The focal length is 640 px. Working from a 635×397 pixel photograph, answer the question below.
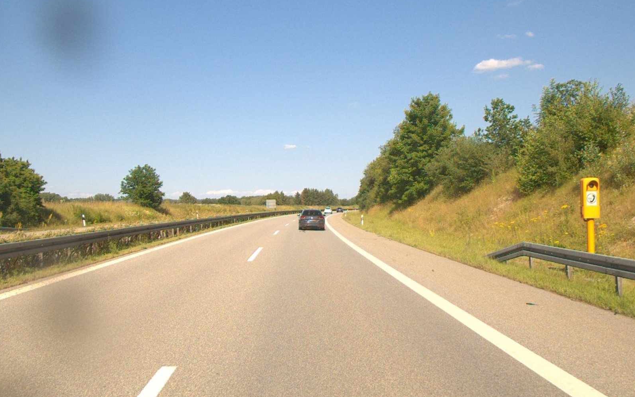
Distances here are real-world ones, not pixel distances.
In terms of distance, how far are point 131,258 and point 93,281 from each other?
17.9ft

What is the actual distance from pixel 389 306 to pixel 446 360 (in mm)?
3505

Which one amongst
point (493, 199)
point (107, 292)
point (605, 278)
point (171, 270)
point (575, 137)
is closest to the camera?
point (107, 292)

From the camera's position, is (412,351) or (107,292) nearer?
(412,351)

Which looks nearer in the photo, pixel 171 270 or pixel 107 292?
pixel 107 292

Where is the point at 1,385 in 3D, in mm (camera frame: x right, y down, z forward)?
(-2707, 1530, 5419)

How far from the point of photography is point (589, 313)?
9.62 metres

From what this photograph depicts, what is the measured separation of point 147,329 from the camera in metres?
8.00

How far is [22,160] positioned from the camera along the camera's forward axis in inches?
2213

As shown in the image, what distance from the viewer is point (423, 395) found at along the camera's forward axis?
5312 millimetres

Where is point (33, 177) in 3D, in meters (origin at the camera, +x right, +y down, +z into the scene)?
(-24.82, -1.75, 55.42)

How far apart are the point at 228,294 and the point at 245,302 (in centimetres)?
100

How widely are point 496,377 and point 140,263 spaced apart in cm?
1295

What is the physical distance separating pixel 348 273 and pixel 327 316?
19.2 ft

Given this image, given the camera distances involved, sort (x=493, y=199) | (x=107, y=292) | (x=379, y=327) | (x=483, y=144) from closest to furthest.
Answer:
(x=379, y=327)
(x=107, y=292)
(x=493, y=199)
(x=483, y=144)

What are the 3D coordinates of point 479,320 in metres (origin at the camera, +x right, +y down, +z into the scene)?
(2.22, 1.60, 8.83)

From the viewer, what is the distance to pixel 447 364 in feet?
20.9

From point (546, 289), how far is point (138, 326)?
793cm

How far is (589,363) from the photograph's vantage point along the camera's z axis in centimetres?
650

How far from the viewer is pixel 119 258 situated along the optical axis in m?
18.6

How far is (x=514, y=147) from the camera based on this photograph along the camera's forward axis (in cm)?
4121

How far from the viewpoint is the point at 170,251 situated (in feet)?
70.5

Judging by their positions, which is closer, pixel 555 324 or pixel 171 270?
pixel 555 324
